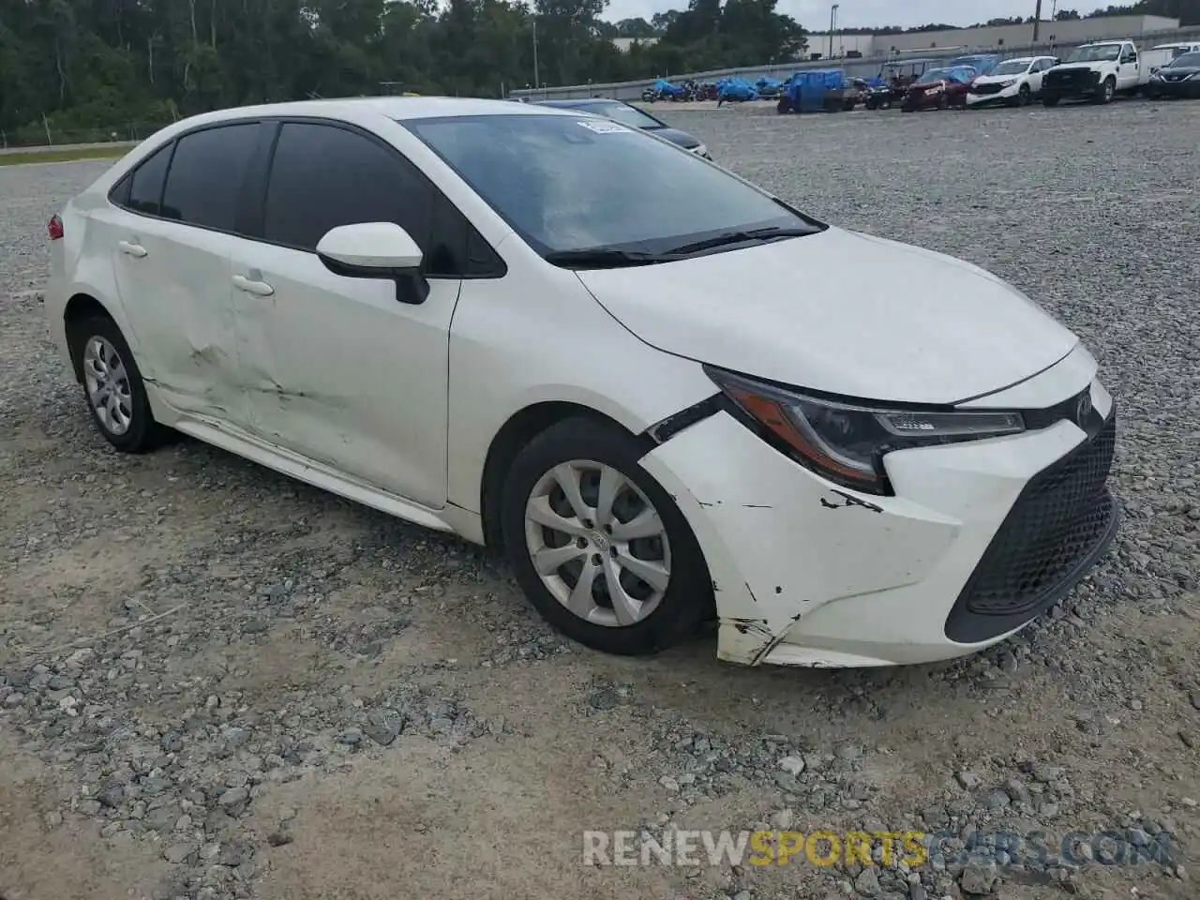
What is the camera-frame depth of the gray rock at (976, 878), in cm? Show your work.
Edge pixels: (959, 878), (997, 878)
Physical size across the line of sight ~ 8.7 cm
Size in pixels = 997 - 959 = 38 px
Focal length ~ 1060 px
Depth = focal length * physical size / size in pixels = 1060 * 8.7 / 38 = 242.7 cm
